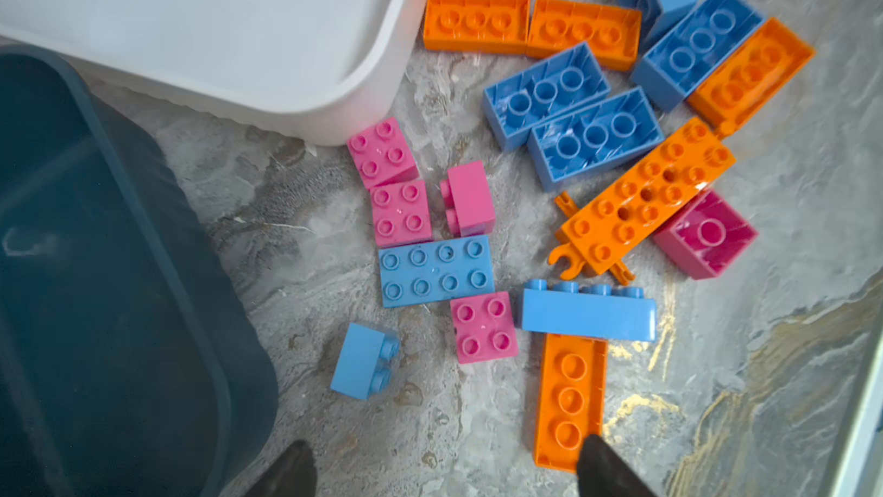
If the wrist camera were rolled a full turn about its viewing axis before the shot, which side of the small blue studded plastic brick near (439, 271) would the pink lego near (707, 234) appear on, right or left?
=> right
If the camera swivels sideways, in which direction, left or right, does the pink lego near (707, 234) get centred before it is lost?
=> right
